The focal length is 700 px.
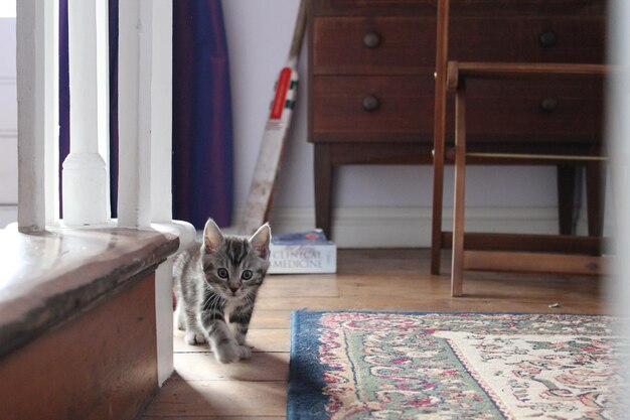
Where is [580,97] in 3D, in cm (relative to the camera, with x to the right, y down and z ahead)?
(94, -40, 246)

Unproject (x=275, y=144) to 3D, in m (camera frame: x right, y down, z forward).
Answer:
(-0.16, -0.26, 2.74)

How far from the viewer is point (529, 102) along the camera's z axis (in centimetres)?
246

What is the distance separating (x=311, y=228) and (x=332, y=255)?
71 cm

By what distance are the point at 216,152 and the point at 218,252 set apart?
1419mm

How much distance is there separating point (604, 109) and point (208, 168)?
1474mm

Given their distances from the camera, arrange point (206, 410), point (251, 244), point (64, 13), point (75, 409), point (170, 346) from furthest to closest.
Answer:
point (64, 13) > point (251, 244) > point (170, 346) > point (206, 410) > point (75, 409)

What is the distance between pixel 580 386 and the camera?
1.04 metres

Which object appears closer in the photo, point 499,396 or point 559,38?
point 499,396

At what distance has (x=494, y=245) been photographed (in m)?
2.19

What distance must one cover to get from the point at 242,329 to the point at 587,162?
1.73 m

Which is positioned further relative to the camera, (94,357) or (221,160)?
(221,160)

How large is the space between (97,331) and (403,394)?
0.46 meters

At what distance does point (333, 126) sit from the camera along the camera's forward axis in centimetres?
248

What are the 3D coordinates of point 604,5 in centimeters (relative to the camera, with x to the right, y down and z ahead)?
(102, -72, 246)

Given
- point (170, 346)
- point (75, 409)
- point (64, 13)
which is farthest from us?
point (64, 13)

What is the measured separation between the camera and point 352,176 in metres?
2.94

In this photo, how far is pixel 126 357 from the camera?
89 centimetres

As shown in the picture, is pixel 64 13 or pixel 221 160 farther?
pixel 221 160

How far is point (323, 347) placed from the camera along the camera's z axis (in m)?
1.26

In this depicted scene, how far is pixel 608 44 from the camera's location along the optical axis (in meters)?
2.44

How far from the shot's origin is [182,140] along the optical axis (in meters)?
2.67

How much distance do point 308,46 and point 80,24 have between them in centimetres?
146
